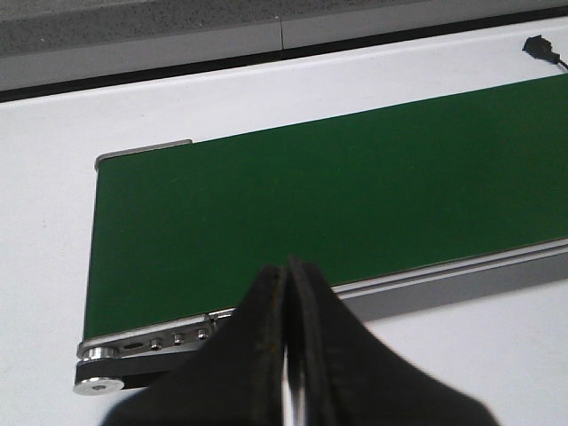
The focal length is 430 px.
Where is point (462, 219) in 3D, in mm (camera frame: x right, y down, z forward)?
(122, 18, 301)

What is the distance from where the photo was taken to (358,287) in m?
0.280

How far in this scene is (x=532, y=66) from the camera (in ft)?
1.644

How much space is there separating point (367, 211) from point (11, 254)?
1.019 ft

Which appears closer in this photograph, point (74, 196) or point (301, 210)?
point (301, 210)

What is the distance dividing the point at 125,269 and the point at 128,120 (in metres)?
0.243

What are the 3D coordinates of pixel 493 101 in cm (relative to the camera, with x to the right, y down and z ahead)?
(17.5, -7.7, 36.9)

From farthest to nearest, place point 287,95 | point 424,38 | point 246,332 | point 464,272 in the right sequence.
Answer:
point 424,38 > point 287,95 > point 464,272 > point 246,332

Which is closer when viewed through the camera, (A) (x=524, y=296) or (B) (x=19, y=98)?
(A) (x=524, y=296)

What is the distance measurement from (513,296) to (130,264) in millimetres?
286

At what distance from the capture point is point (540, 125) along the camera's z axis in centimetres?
35.0

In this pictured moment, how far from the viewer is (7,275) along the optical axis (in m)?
0.373

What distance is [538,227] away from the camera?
294 mm

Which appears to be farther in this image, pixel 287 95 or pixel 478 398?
pixel 287 95

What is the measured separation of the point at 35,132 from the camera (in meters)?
0.480

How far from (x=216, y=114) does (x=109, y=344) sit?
0.932ft

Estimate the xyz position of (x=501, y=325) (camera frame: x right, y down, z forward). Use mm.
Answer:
(161, 98, 326)

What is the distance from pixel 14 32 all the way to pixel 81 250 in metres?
0.252

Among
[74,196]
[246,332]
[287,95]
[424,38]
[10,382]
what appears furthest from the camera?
[424,38]

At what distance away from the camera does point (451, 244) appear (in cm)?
28.9

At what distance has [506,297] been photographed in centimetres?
33.9

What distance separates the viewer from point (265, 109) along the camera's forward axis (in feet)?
1.590

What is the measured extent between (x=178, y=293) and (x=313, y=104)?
281 mm
